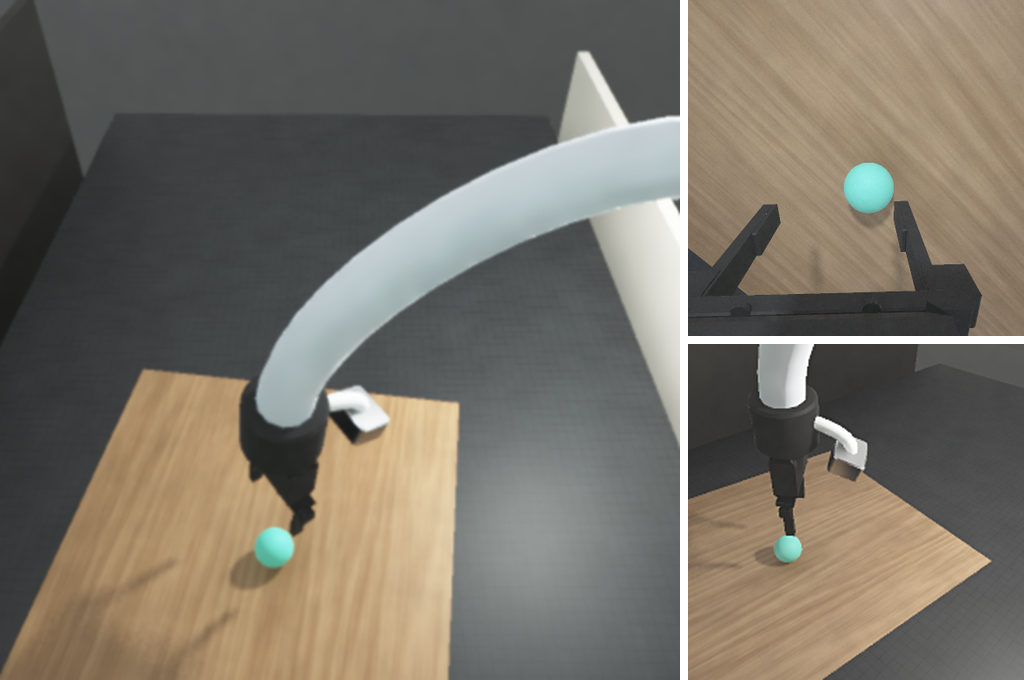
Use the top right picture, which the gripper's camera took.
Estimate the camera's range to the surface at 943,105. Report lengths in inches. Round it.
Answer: 7 in
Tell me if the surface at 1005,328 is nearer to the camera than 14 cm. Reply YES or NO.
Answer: NO
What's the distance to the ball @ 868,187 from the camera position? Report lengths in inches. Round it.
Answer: 6 in
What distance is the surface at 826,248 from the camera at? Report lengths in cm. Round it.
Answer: 24 cm
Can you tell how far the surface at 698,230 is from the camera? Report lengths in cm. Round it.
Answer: 27 cm
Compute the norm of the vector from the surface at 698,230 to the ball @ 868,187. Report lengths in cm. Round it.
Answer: 22 cm
